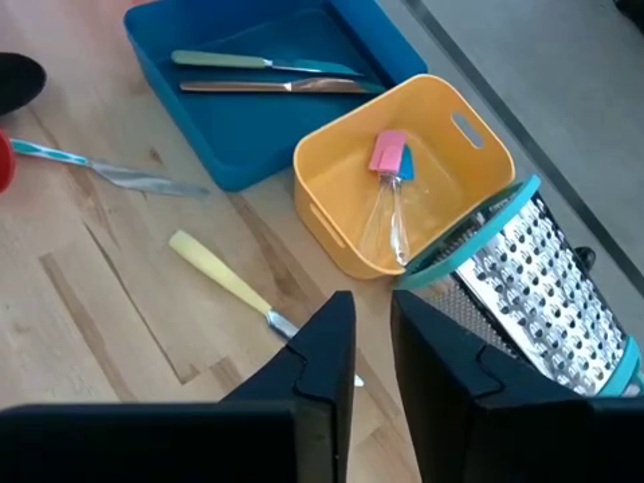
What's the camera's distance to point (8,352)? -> Its depth is about 34.4 cm.
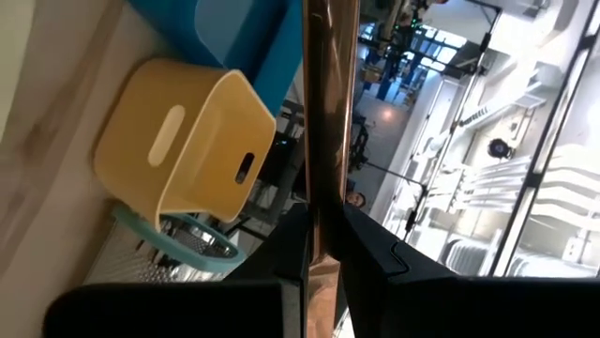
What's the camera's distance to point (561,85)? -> Its depth is about 266.3 cm.
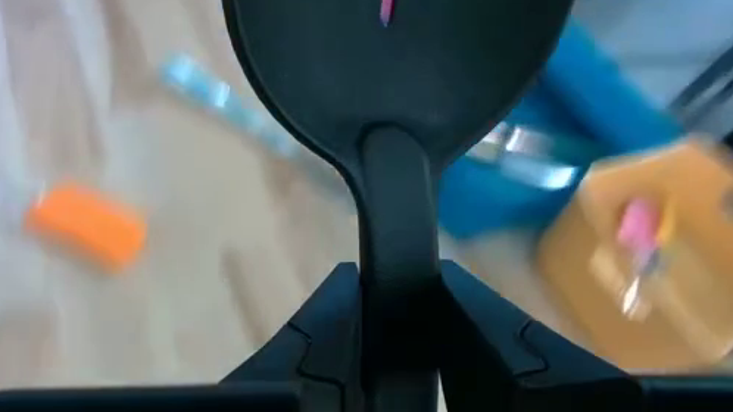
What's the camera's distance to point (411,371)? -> Its depth is about 8.5 cm.
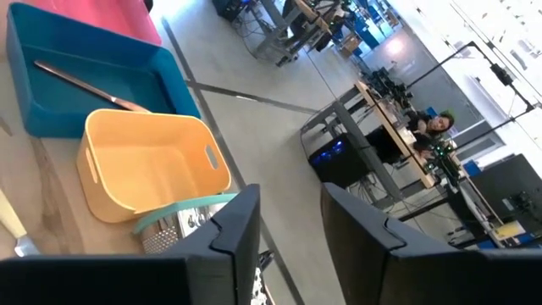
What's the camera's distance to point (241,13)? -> Its depth is about 348.8 cm.
